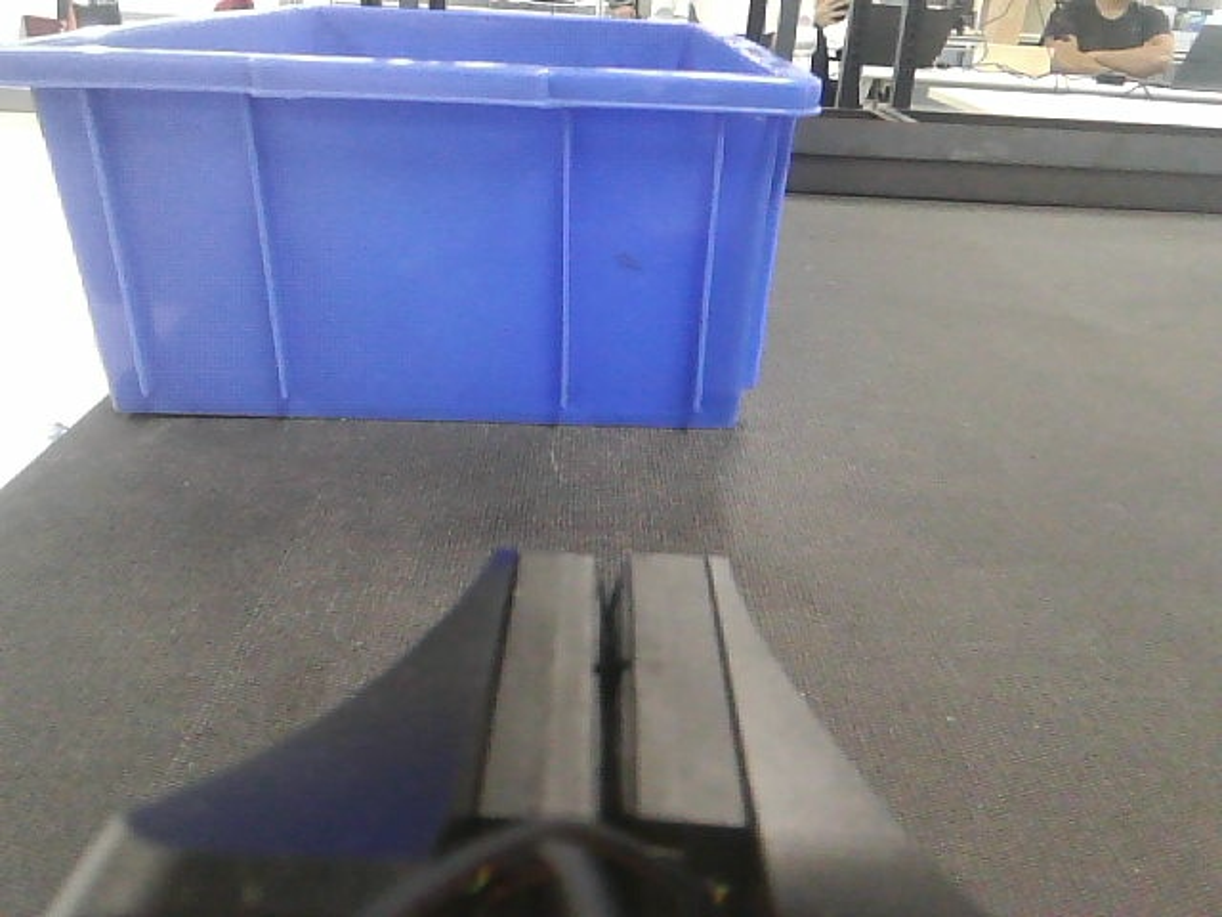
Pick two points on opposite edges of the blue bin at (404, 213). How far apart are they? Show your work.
Actual span ≈ 31.0 cm
Edges: (63, 205), (775, 223)
Span in the image = √((775 - 63)² + (223 - 205)²) = 712 px
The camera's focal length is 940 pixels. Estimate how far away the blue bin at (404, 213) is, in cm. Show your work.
Distance from the camera = focal length · actual span / span in the image = 940 · 31.0 / 712 = 40.9 cm
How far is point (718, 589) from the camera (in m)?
0.106
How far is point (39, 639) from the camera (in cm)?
31.1
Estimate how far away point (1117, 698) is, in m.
0.307
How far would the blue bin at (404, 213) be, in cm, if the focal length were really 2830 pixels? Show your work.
Distance from the camera = focal length · actual span / span in the image = 2830 · 31.0 / 712 = 123.2 cm
